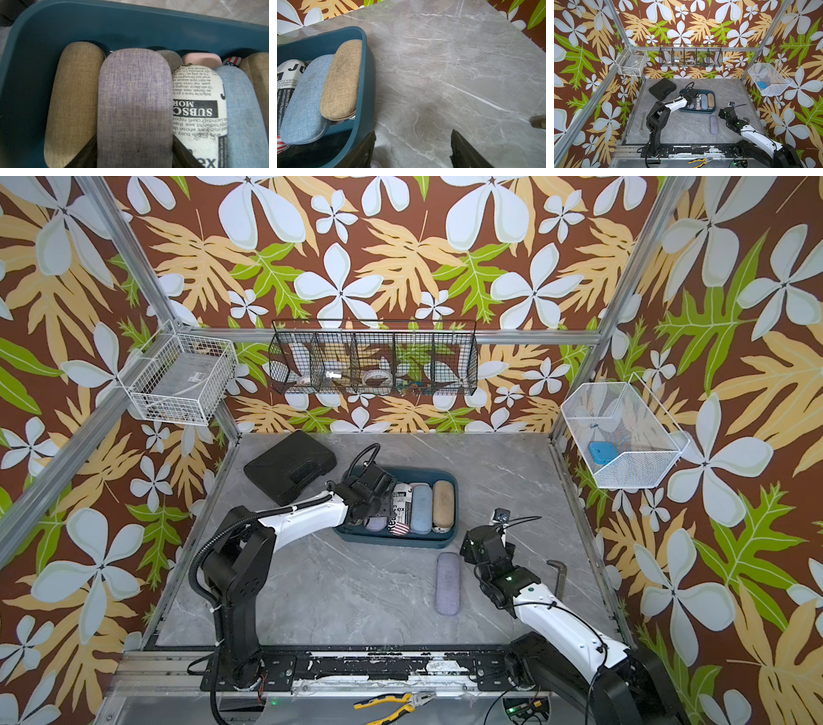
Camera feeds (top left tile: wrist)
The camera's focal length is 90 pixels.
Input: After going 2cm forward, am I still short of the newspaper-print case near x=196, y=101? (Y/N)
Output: N.
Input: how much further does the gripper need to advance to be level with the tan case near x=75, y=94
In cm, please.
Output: I'd say 3.6cm.
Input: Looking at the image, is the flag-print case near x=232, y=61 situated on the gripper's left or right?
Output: Looks like right.
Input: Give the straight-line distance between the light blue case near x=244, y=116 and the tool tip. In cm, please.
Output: About 12.5cm from the light blue case near x=244, y=116.
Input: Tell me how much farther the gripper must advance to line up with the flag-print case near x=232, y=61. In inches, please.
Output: Around 3.6in forward.
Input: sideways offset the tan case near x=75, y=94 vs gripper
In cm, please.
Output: 7.1cm left, approximately.
